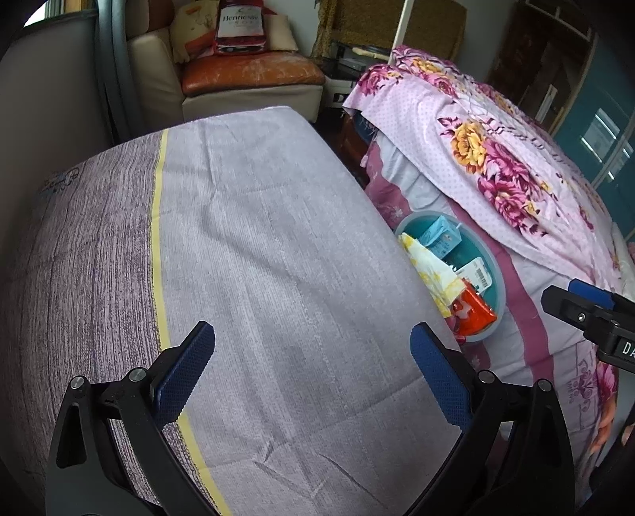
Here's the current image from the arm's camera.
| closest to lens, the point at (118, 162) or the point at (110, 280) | The point at (110, 280) |
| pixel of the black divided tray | No black divided tray visible |
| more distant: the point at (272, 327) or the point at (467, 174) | The point at (467, 174) |
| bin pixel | (495, 286) |
